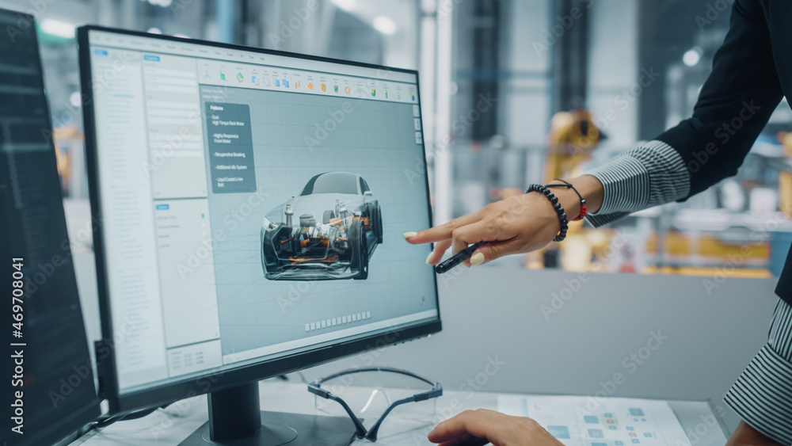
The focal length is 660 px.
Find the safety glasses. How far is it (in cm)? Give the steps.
Pixel: (375, 395)
Edge pixels: (308, 390), (439, 395)
Span in the image = sqrt((439 - 308)**2 + (395 - 390)**2) = 131 px
Physical span ~ 16.7 cm
Distance from the camera = focal length * physical span / span in the image = 660 * 16.7 / 131 = 84.1 cm
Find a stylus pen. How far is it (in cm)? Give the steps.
Pixel: (458, 258)
Edge pixels: (435, 272), (488, 242)
Span in the image = sqrt((488 - 435)**2 + (272 - 242)**2) = 61 px
Physical span ~ 6.0 cm
Distance from the camera = focal length * physical span / span in the image = 660 * 6.0 / 61 = 64.9 cm
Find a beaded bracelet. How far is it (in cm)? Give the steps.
Pixel: (557, 209)
Edge pixels: (538, 184), (565, 237)
Span in the image = sqrt((565 - 538)**2 + (237 - 184)**2) = 59 px
Physical span ~ 6.4 cm
Distance from the camera = focal length * physical span / span in the image = 660 * 6.4 / 59 = 71.6 cm
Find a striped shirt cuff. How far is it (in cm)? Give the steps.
Pixel: (640, 181)
Edge pixels: (586, 216), (682, 159)
Span in the image = sqrt((682 - 586)**2 + (216 - 159)**2) = 112 px
Physical span ~ 13.4 cm
Distance from the camera = focal length * physical span / span in the image = 660 * 13.4 / 112 = 79.0 cm
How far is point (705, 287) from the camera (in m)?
0.859
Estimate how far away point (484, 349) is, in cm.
89.9
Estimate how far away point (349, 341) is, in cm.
68.3
